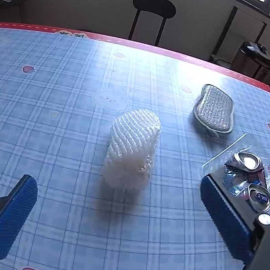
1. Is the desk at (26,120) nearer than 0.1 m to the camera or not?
Nope.
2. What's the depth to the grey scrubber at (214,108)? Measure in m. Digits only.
0.41
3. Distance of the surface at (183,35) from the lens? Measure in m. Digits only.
1.31
